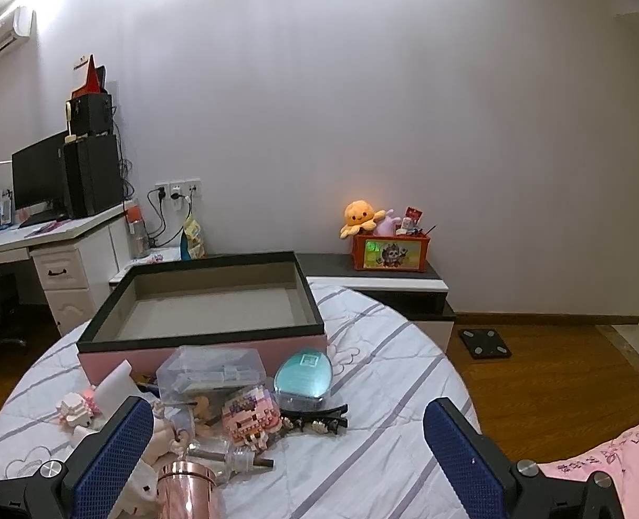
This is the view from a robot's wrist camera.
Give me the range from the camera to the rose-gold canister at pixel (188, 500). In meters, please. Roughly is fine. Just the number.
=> 0.16
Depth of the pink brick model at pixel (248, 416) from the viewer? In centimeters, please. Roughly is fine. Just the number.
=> 24
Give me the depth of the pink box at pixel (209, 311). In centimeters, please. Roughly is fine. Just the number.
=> 45
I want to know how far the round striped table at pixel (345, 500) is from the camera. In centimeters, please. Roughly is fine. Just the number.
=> 19
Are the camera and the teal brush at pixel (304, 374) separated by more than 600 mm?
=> No.
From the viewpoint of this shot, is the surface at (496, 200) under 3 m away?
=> Yes.
